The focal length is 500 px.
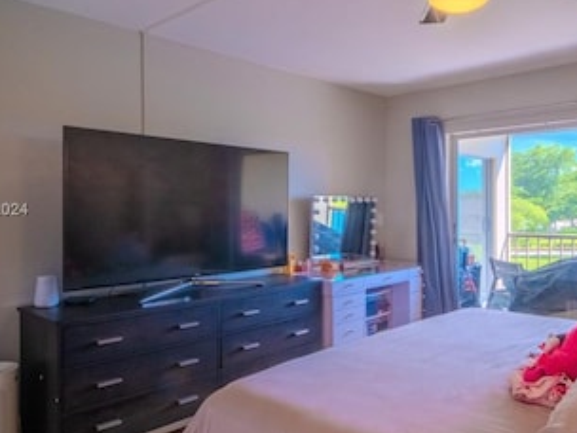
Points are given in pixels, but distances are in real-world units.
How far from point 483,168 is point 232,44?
277 centimetres

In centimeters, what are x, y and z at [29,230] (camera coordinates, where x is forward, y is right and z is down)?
(308, -136, 7)

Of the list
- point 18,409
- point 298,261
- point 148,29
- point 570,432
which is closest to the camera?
point 570,432

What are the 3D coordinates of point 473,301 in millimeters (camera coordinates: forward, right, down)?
(4703, 1855, 842)

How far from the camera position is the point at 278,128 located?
13.4ft

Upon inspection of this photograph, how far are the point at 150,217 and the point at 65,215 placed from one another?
44cm

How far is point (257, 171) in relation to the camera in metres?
3.66

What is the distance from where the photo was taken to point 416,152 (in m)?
4.45

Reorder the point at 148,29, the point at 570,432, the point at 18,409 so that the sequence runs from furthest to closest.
1. the point at 148,29
2. the point at 18,409
3. the point at 570,432

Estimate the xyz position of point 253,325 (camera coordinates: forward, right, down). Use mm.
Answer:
(3236, -184, 679)

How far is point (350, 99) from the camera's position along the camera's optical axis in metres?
4.58

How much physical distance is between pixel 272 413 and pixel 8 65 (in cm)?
241

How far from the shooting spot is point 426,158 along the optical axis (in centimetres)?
436

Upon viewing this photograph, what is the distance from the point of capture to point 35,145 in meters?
3.08

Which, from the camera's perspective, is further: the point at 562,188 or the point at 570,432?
the point at 562,188

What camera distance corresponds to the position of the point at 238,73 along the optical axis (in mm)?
3845

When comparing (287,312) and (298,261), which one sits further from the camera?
(298,261)

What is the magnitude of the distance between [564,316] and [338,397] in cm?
298

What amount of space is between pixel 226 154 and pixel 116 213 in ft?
2.65

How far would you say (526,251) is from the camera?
14.6 feet

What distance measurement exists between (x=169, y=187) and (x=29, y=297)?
94 centimetres

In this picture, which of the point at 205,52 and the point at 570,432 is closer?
the point at 570,432

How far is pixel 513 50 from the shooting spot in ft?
10.7
